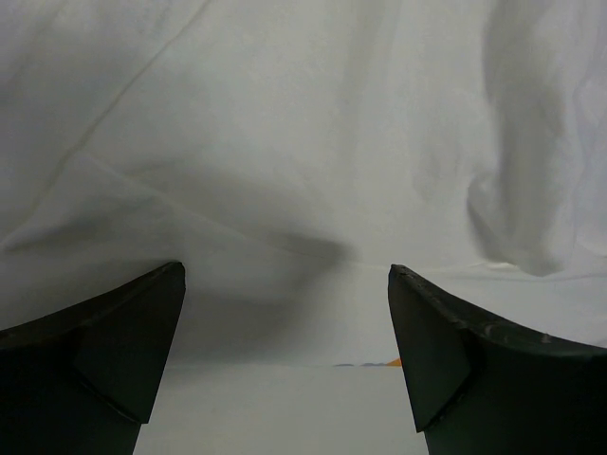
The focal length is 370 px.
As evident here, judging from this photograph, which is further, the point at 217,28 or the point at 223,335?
the point at 223,335

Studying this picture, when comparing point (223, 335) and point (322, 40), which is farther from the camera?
point (223, 335)

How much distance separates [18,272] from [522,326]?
0.151 m

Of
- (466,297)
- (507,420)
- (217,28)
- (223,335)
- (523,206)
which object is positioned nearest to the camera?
(507,420)

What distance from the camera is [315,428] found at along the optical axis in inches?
9.06

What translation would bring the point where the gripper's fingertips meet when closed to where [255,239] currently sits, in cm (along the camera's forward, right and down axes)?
(0.7, -1.2, -1.3)

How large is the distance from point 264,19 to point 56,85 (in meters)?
0.068

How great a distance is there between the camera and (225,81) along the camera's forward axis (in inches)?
4.98

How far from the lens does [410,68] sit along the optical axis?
0.153 m

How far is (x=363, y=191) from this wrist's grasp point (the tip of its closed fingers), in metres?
0.053

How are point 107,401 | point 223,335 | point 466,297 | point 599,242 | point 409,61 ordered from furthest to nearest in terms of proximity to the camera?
point 599,242, point 466,297, point 223,335, point 409,61, point 107,401

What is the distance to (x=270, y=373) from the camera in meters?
0.194

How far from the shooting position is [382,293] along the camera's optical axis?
0.201 meters

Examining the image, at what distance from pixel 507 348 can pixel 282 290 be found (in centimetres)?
11.7

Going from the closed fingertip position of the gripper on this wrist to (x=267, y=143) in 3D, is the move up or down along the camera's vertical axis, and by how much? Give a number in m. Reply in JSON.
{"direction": "up", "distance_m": 0.050}

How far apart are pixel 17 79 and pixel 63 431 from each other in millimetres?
94

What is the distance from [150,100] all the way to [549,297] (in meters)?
0.294

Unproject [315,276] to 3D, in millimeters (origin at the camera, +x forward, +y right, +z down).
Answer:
(177, 9, 21)

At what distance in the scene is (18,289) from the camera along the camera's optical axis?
0.417ft

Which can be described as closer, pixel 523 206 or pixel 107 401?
pixel 107 401

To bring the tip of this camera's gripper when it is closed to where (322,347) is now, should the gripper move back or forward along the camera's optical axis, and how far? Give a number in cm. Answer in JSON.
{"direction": "forward", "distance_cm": 5.1}

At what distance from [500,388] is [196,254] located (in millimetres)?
115

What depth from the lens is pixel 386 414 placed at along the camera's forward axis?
10.07 inches

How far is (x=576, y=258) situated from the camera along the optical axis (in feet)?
0.876

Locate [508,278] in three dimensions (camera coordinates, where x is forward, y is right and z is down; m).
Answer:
(0.240, 0.138, 0.031)

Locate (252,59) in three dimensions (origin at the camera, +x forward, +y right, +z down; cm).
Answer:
(12.7, -1.5, -5.9)

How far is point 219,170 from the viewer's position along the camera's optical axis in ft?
0.453
